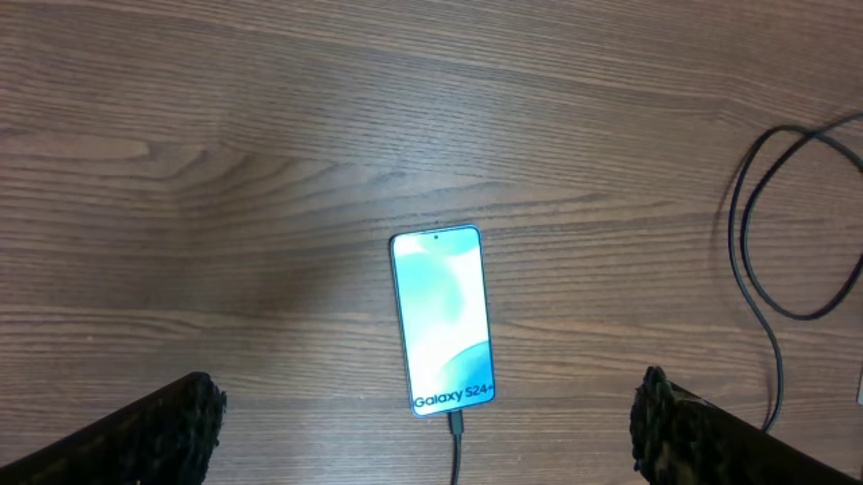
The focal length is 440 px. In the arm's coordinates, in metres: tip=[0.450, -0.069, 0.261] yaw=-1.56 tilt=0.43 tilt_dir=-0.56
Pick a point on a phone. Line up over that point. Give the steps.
Phone: at (436, 255)
Spot straight below the gripper: (350, 254)
Offset right in the picture ≈ 0.068 m
Offset up in the picture ≈ -0.001 m
Picture right, in the arm's axes = (cos(yaw), sin(yaw)) = (cos(-1.56), sin(-1.56)) = (0.011, -1.000)
Picture up, in the arm's axes = (-sin(yaw), cos(yaw)) = (1.000, 0.011)
Move = offset right * picture right + offset up * picture up = 0.068 * (0.011, -1.000) + (-0.001) * (1.000, 0.011) = (0.000, -0.068) m
New position = tip + move = (0.450, -0.069) + (0.000, -0.068) = (0.450, -0.137) m
Length of the move = sqrt(0.000^2 + (-0.068)^2) = 0.068 m
Lined up to begin with (within 0.02 m)? 0.068 >= 0.02, so no
